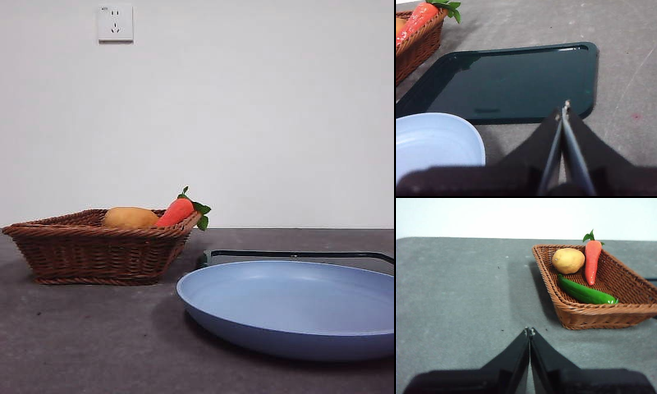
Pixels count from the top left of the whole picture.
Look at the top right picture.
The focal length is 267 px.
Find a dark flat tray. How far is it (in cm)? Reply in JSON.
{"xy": [511, 84], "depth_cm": 36.5}
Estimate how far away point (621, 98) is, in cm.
31.1
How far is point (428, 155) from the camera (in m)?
0.285
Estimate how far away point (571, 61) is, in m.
0.387
